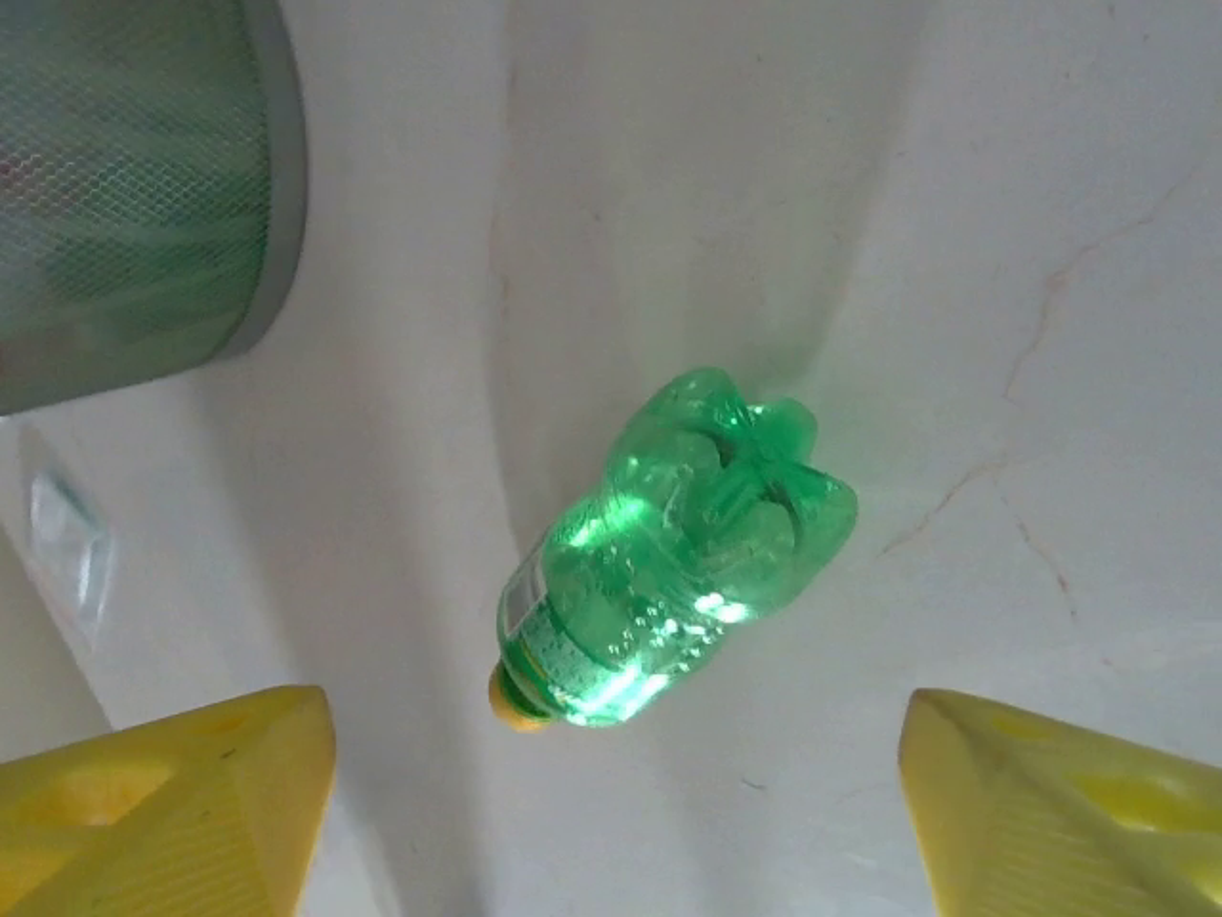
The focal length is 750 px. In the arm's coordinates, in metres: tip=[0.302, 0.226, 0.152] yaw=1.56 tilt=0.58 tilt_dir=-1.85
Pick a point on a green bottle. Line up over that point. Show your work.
Green bottle: pixel (707, 526)
Going straight down, the gripper lands at: (885, 447)
Gap right in the image ≈ -0.026 m
Gap up in the image ≈ -0.008 m
Image right, in the arm's axes = (cos(yaw), sin(yaw)) = (cos(1.56), sin(1.56)) = (0.011, 1.000)
Image up, in the arm's axes = (-sin(yaw), cos(yaw)) = (-1.000, 0.011)
Move = gap right * image right + gap up * image up = -0.026 * (0.011, 1.000) + (-0.008) * (-1.000, 0.011) = (0.008, -0.026) m
Target = tip + move = (0.302, 0.226) + (0.008, -0.026) = (0.310, 0.200) m
Length of the move = sqrt(0.008^2 + (-0.026)^2) = 0.027 m
Already lined up (within 0.02 m)? 0.027 >= 0.02, so no
